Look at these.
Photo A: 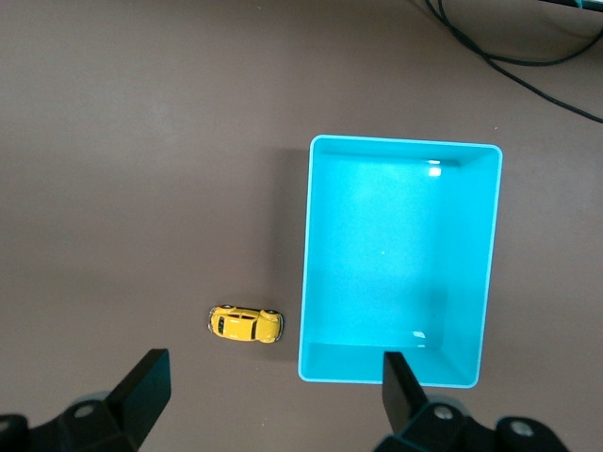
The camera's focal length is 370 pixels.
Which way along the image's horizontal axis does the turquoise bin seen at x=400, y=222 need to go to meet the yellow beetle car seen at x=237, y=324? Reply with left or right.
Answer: left
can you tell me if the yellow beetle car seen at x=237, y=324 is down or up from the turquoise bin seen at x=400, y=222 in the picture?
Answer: down
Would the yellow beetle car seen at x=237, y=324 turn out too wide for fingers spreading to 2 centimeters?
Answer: yes
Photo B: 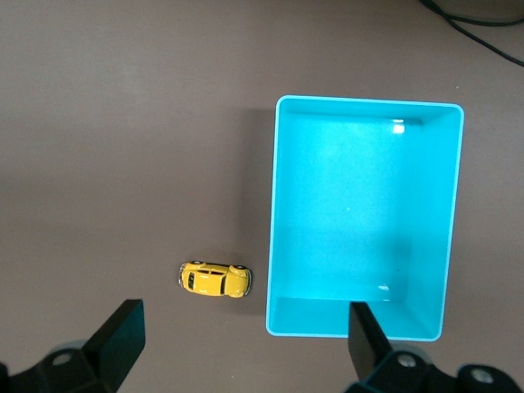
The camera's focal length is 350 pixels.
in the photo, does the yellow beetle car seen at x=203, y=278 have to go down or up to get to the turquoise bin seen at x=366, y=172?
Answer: up
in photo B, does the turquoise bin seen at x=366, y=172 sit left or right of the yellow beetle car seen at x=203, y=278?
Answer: right
